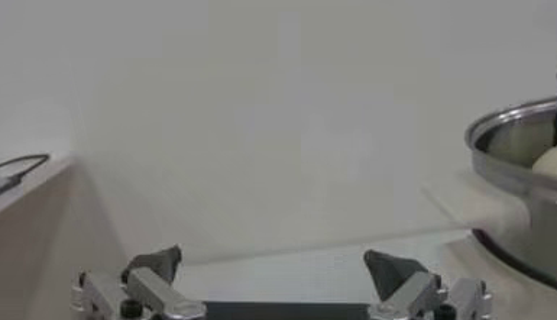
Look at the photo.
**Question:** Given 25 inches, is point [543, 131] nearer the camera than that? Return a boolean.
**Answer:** True

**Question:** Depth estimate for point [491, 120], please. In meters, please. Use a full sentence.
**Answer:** The estimated depth of point [491, 120] from the camera is 0.446 meters.

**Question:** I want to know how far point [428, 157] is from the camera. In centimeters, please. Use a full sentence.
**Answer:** The distance between the lens and point [428, 157] is 69.1 centimeters.

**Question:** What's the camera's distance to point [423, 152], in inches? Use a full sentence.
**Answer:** The estimated depth of point [423, 152] from the camera is 27.1 inches.

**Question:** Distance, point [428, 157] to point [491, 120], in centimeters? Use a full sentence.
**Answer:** Going straight from point [428, 157] to point [491, 120] covers 24.7 centimeters.

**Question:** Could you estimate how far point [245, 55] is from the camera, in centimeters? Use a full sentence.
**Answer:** The range from the camera to point [245, 55] is 65.9 centimeters.

